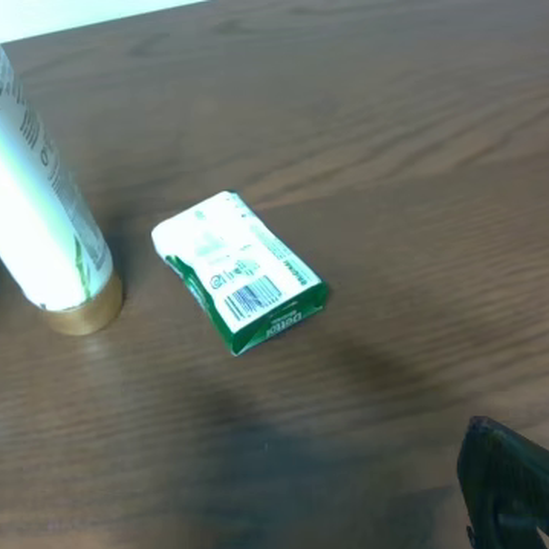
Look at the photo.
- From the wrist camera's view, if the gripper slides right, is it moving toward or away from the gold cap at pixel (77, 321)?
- Away from
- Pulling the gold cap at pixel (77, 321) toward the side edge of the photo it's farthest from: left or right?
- Right
